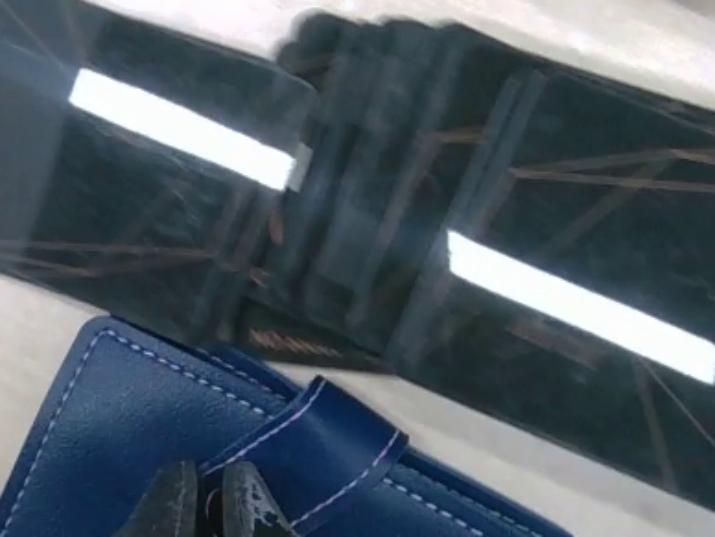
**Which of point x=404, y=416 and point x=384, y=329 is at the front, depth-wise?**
Closer: point x=384, y=329

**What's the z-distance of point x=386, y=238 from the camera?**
Roughly 0.123 meters from the viewpoint.

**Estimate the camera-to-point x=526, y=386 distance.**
It's 0.121 meters away.

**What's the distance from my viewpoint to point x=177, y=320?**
Somewhere near 0.134 meters.

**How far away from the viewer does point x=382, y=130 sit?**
Close to 0.123 meters.

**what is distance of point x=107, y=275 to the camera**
Looks like 0.135 meters.

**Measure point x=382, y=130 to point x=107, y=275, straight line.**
My estimate is 0.052 meters.

